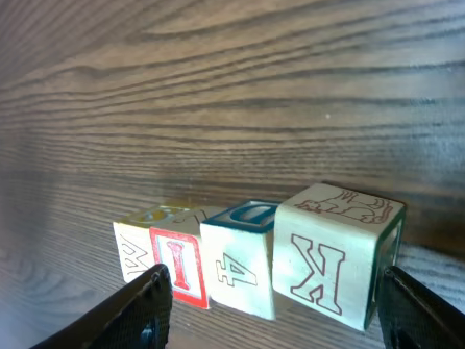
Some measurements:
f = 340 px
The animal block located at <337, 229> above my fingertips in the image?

Yes

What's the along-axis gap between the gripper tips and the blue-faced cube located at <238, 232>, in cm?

1.8 cm

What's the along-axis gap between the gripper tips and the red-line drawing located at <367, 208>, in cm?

1.4 cm

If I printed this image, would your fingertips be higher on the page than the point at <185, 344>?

Yes

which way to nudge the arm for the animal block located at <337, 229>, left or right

Right

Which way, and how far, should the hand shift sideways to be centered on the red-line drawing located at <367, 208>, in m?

0.028 m right

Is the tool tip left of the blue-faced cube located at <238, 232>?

No

